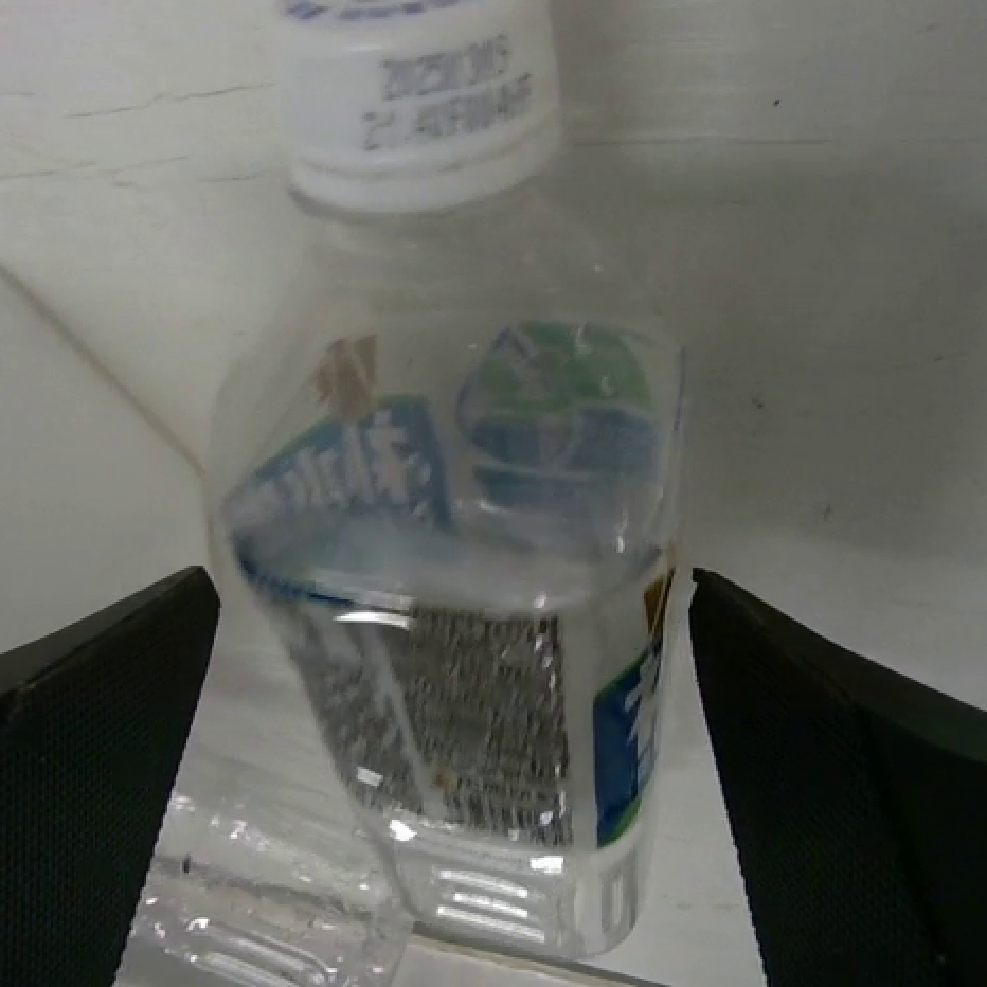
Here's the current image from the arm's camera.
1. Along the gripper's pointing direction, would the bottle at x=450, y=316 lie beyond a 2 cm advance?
Yes
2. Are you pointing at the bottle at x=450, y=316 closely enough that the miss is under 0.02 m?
No
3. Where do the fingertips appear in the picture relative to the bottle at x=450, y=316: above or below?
Below
